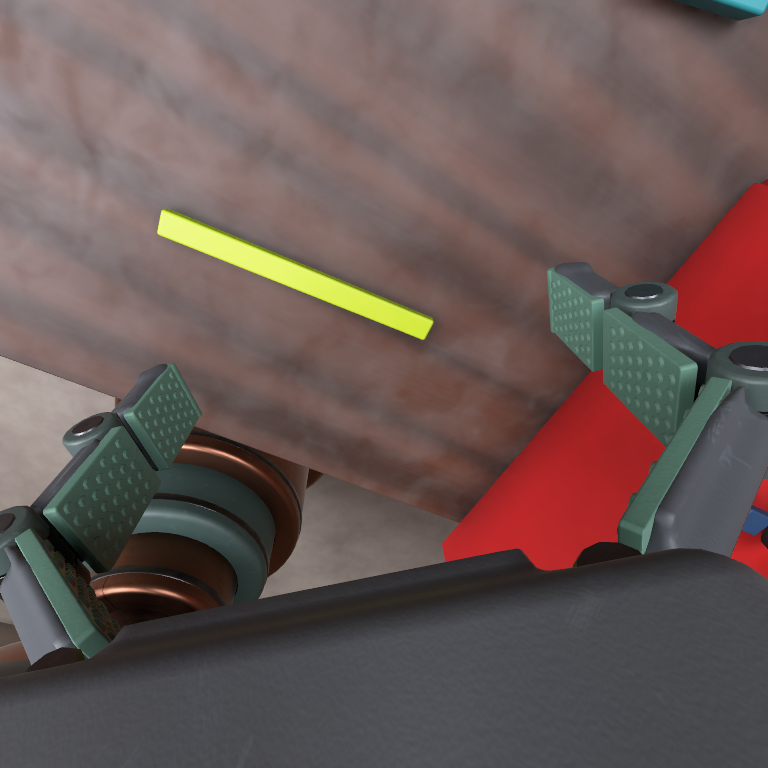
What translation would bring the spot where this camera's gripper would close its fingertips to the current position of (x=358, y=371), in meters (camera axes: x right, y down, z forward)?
(-0.011, 0.005, 0.164)

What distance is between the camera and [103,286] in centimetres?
29.3

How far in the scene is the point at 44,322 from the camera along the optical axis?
0.998ft

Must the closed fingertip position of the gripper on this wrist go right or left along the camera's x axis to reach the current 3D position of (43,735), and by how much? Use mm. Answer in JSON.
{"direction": "left", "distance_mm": 24}

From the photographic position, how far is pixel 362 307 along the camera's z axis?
0.299m

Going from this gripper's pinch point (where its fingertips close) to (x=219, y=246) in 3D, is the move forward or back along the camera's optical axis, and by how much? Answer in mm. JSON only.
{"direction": "forward", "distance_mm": 106}

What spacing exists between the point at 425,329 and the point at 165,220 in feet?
0.567

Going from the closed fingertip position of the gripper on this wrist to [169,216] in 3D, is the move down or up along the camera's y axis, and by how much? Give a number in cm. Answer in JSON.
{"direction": "up", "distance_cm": 8.4}

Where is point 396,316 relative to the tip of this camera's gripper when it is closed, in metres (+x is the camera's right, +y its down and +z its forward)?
(0.016, -0.031, 0.134)

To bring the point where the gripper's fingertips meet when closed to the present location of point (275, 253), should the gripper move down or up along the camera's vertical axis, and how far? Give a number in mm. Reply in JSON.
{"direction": "up", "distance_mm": 67}

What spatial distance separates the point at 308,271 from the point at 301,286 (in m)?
0.011

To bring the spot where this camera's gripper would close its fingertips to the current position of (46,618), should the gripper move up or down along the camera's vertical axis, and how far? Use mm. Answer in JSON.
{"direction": "down", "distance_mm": 55}

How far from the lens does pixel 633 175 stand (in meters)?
0.272

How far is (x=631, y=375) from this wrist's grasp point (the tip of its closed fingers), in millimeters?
90

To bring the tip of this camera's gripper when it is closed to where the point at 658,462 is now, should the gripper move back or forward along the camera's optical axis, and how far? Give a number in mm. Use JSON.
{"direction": "back", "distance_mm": 95}

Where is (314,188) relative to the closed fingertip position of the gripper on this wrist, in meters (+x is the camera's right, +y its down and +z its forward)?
(-0.033, -0.101, 0.099)

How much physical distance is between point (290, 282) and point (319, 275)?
0.019m

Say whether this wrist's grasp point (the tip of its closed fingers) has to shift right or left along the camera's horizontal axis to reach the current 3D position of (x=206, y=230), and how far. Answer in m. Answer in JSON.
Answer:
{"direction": "left", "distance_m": 0.098}

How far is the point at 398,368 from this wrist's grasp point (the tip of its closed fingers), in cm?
16.5

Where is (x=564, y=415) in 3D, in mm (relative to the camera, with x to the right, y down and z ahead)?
(138, 24, 346)
